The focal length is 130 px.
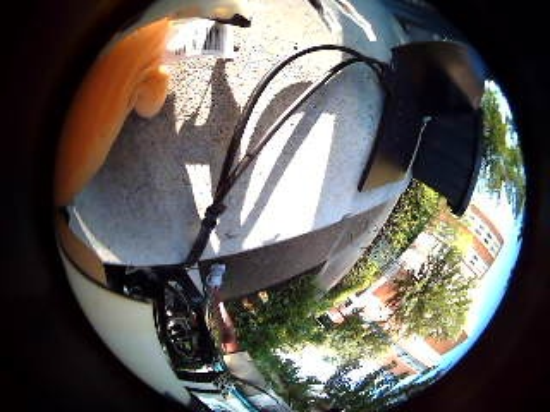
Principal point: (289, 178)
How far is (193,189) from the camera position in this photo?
8.1cm

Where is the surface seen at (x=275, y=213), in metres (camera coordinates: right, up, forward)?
(-0.013, -0.026, 0.138)

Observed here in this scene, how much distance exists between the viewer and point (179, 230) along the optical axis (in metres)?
0.088

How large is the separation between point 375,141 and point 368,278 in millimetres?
5489

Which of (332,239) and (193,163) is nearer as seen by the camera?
(193,163)

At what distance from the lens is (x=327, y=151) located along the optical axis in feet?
0.432

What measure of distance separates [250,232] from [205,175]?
79mm

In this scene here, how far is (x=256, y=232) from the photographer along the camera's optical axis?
139mm

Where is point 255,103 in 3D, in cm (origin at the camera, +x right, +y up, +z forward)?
(-1.9, 5.0, 6.6)

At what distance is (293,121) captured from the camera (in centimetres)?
9.7

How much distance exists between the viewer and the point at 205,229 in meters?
0.085

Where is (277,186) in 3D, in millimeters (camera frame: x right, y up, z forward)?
(-10, 3, 121)

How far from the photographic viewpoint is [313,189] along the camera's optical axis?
150mm

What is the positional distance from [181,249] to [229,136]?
4.58 inches

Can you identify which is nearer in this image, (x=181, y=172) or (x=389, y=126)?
(x=181, y=172)

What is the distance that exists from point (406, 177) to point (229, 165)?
0.687 metres

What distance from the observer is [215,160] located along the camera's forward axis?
0.080 metres

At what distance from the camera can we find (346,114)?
4.69 inches

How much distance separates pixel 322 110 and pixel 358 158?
3.83 inches

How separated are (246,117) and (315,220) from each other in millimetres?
163

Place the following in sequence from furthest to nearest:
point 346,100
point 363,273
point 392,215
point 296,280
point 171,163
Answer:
1. point 363,273
2. point 392,215
3. point 296,280
4. point 346,100
5. point 171,163

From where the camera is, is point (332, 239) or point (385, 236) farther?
point (385, 236)

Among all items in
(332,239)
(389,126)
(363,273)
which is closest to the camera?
(389,126)
